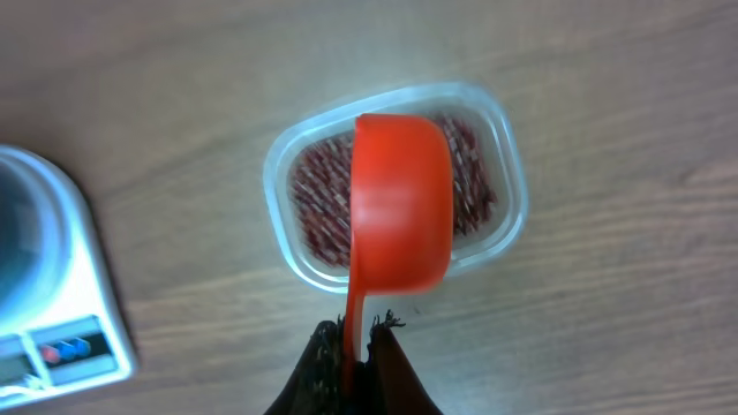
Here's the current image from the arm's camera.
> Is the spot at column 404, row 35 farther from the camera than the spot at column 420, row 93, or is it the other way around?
The spot at column 404, row 35
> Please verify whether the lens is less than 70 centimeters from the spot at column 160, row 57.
Yes
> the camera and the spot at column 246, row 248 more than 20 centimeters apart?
Yes
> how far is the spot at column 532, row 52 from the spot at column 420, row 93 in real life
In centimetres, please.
12.2 centimeters
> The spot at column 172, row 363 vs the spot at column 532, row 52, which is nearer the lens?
The spot at column 532, row 52
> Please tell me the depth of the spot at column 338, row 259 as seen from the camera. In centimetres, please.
26.4 centimeters
